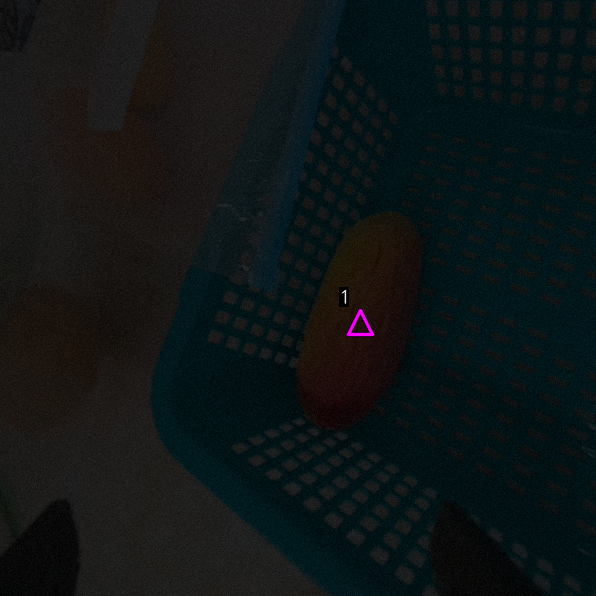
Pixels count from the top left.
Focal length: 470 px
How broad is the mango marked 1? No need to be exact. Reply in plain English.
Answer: It measures about 5cm.
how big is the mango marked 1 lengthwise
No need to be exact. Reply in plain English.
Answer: My estimate is 12cm.
